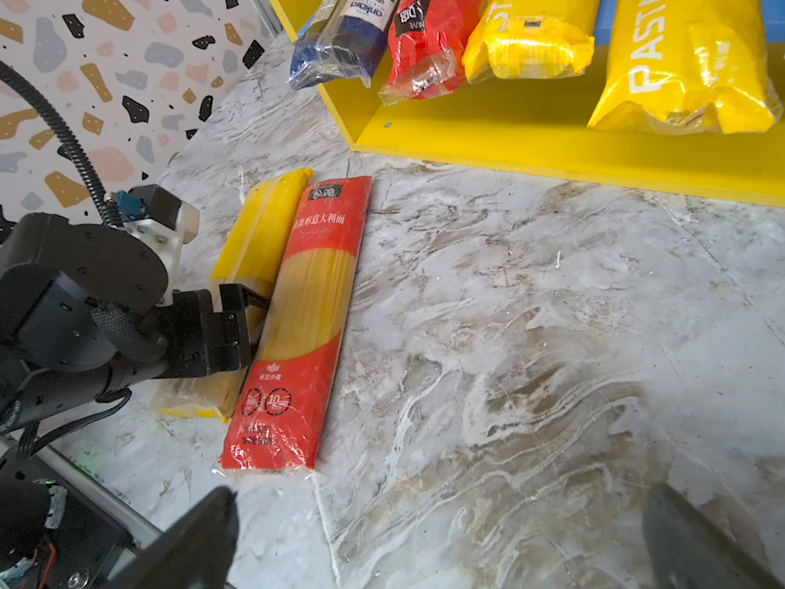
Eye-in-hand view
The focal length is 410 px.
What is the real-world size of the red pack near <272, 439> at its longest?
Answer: ~10.8 inches
